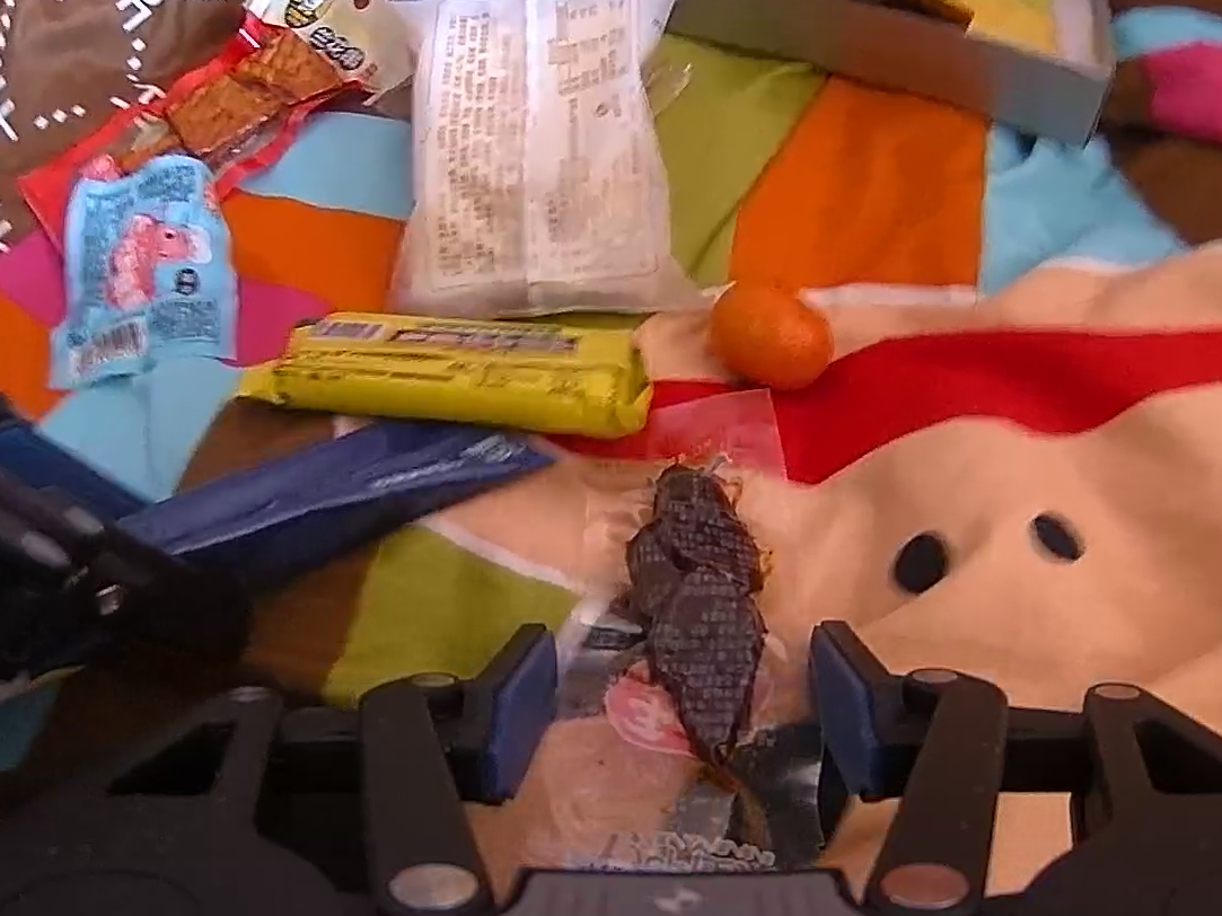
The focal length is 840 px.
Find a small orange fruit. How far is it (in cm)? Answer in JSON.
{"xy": [772, 336], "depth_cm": 23.6}
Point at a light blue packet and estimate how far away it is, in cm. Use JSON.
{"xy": [143, 269], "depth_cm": 22.3}
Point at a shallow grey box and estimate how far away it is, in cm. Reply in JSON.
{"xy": [899, 43], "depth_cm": 27.9}
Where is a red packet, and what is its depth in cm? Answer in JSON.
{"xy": [245, 99], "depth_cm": 27.3}
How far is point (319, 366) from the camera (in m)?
0.202
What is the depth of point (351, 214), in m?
0.269
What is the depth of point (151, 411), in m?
0.196
